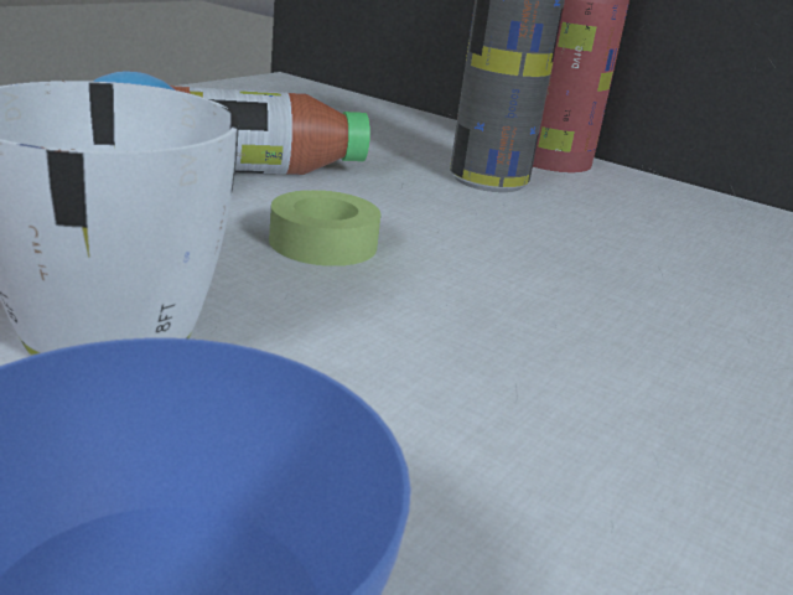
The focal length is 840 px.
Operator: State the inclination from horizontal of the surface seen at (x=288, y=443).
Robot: 72 degrees
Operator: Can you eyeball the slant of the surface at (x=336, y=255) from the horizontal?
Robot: 90 degrees
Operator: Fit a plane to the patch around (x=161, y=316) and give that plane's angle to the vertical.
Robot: 15 degrees
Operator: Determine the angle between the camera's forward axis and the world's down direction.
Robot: 65 degrees
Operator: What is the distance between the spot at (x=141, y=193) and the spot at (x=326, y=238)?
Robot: 144 millimeters
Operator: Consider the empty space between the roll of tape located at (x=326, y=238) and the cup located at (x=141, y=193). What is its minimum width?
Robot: 67 millimeters
